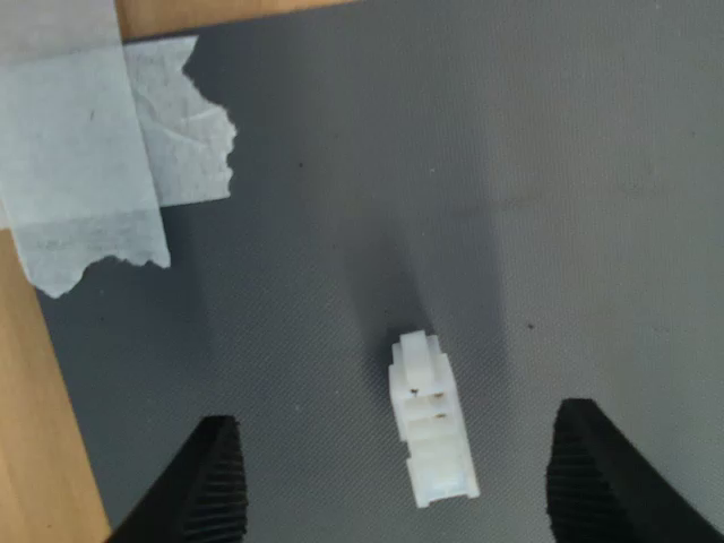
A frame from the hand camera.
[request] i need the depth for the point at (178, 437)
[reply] 0.152 m.
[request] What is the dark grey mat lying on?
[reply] A wooden surface
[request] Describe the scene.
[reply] A small white plastic part, which looks like a connector, lies on a dark grey textured mat. Strips of pale tape cover one corner of the mat, and a wooden surface shows around its edge. Black ridged gripper fingers reach in from the bottom of the view.
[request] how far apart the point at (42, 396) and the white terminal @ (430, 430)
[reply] 0.085 m.
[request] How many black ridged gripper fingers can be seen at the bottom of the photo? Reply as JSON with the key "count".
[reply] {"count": 2}
